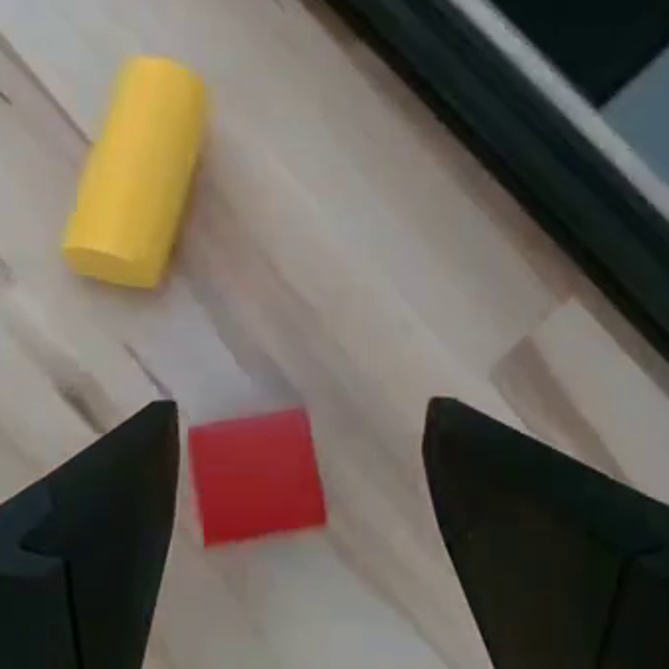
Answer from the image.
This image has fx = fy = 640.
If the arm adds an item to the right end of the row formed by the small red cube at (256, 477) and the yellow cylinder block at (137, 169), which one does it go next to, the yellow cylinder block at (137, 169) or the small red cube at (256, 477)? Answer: The small red cube
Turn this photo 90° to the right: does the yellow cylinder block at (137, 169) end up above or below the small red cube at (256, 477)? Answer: Above
